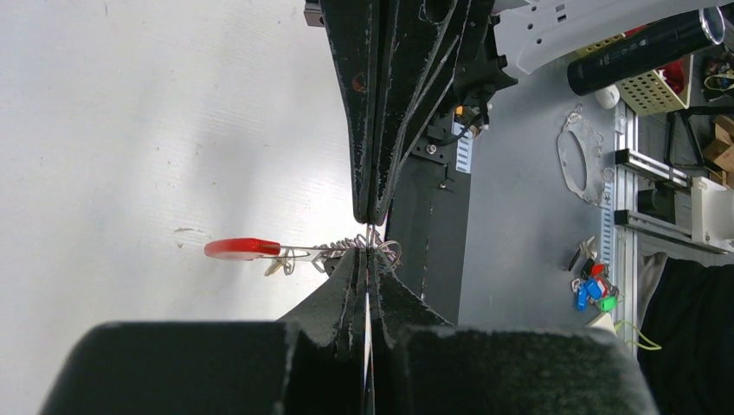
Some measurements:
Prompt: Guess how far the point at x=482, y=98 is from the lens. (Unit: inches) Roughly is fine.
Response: 18 inches

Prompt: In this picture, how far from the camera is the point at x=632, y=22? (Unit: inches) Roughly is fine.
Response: 13 inches

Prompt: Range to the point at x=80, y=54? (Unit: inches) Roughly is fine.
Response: 14 inches

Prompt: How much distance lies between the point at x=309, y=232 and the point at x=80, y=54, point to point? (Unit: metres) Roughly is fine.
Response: 0.28 metres

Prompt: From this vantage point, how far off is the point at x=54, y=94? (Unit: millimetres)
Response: 344 millimetres

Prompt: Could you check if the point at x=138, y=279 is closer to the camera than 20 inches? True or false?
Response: true

